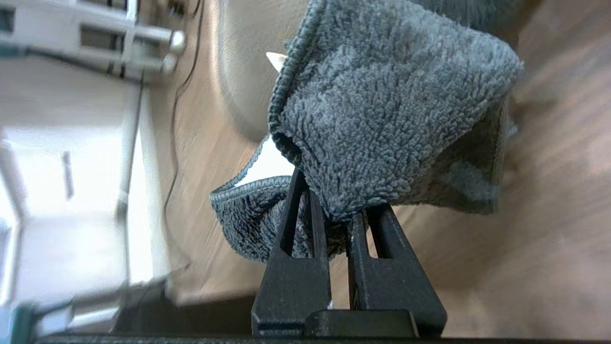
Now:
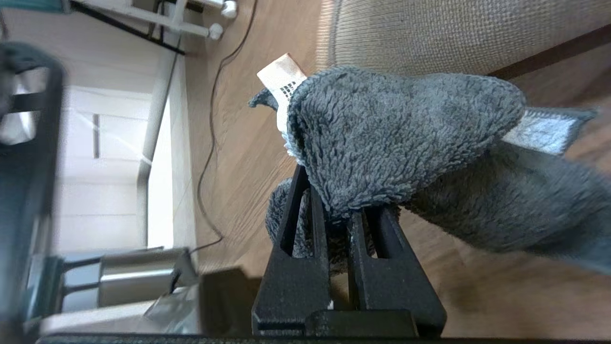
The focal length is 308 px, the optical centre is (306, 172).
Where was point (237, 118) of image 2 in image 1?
[193, 143]
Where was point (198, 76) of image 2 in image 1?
[160, 106]
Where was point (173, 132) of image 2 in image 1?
[145, 163]
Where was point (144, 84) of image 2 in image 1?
[113, 118]
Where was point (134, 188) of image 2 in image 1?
[113, 223]
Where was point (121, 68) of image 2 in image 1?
[87, 105]
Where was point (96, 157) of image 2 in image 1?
[69, 197]
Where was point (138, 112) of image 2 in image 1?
[110, 147]
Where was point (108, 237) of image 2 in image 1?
[88, 277]
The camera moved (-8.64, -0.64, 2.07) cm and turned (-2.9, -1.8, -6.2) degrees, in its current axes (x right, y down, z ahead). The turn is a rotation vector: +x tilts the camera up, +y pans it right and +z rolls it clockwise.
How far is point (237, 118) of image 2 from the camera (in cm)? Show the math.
Match in image 1: (193, 143)
Lens distortion: small
Corrected for the turn = (193, 143) rotated by (2.9, 1.8, 6.2) degrees = (208, 116)
Parallax in x = 208 - 237 = -29 px
Pixels from centre = 208 - 306 = -98 px
Depth = (focal length * move right - pixels from centre * move ahead) / parallax = (308 * (-8.64) - (-98) * 2.07) / (-29) = (-2661.12 - (-202.86)) / (-29) = -2458.26 / (-29) = 84.8 cm
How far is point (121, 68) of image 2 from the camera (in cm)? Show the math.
Match in image 1: (87, 105)
Lens distortion: small
Corrected for the turn = (87, 105) rotated by (2.9, 1.8, 6.2) degrees = (107, 67)
Parallax in x = 107 - 121 = -14 px
Pixels from centre = 107 - 306 = -199 px
Depth = (focal length * move right - pixels from centre * move ahead) / parallax = (308 * (-8.64) - (-199) * 2.07) / (-14) = (-2661.12 - (-411.93)) / (-14) = -2249.19 / (-14) = 160.7 cm
